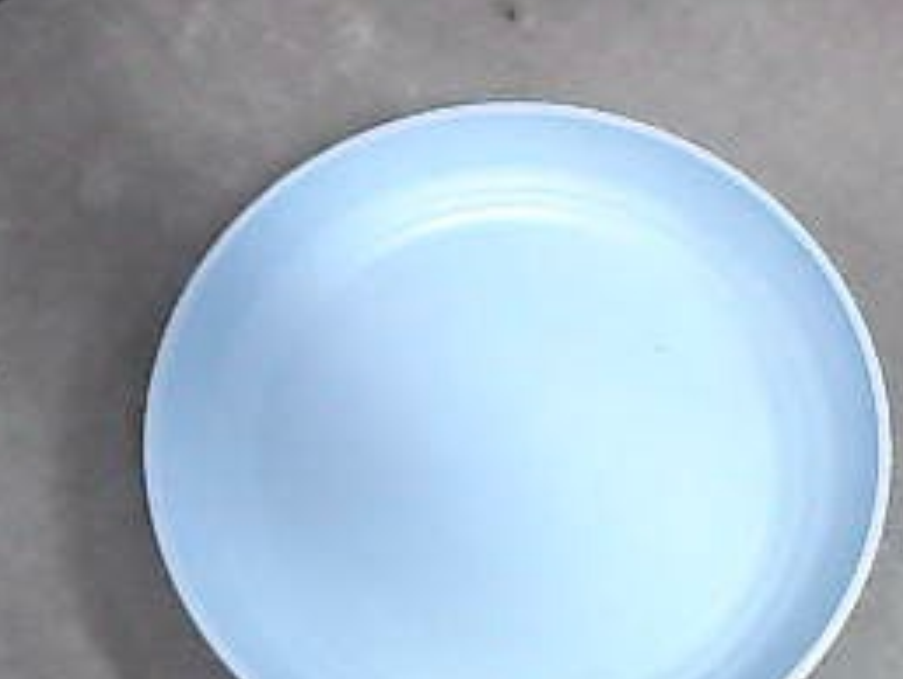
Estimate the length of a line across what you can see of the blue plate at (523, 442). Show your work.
Real span ≈ 19.9 cm
Edges: (149, 479), (884, 408)
Span in the image = √((884 − 149)² + (479 − 408)²) = 738 px
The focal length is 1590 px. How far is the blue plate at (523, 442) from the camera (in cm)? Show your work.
Distance from the camera = focal length × real span ÷ span in the image = 1590 × 19.9 ÷ 738 = 42.9 cm
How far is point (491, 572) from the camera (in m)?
0.431
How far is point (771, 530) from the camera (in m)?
0.438
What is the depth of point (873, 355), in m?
0.438
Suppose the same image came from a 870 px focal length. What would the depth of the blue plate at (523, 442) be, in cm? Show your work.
Distance from the camera = focal length × real span ÷ span in the image = 870 × 19.9 ÷ 738 = 23.5 cm
